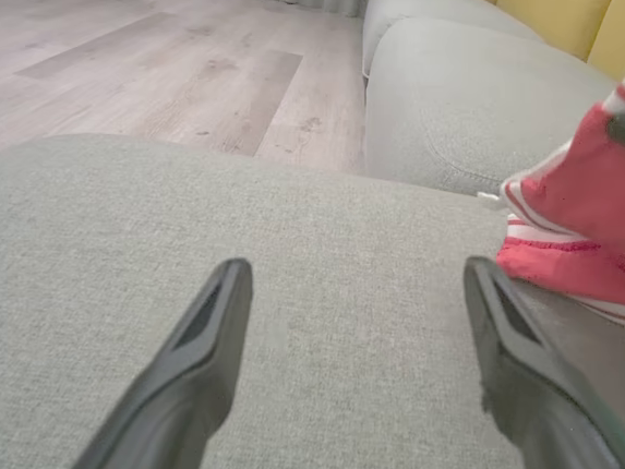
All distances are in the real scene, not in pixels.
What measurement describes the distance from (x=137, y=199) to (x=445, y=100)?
21.44 inches

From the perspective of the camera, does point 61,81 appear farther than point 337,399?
Yes

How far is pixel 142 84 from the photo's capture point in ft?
5.294

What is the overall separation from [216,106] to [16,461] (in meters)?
1.461

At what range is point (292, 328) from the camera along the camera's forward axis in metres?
0.247

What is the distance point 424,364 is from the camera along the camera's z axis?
0.236m

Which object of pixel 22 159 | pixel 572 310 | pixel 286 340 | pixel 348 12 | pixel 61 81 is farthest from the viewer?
pixel 348 12

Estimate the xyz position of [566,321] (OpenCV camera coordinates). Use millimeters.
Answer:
(137, 47, 276)

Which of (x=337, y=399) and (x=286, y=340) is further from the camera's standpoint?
(x=286, y=340)

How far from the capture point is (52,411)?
7.77 inches

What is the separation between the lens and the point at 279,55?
2.204 meters

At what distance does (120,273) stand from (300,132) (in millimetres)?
1260

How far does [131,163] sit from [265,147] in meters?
0.998

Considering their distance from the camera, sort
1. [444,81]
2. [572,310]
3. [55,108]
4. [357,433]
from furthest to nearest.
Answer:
[55,108], [444,81], [572,310], [357,433]

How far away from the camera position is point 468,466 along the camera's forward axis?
19.5cm

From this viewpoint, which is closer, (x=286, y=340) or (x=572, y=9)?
(x=286, y=340)

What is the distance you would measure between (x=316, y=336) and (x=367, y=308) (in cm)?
3.4

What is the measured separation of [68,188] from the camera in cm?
34.3

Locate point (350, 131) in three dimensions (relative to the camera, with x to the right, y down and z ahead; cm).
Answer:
(11.6, -30.5, 157.9)

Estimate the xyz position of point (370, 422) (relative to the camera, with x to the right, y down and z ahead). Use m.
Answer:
(0.023, 0.073, 0.206)

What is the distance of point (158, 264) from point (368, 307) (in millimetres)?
109

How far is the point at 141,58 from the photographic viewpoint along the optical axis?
6.040 feet

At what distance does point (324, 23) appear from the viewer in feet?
9.784
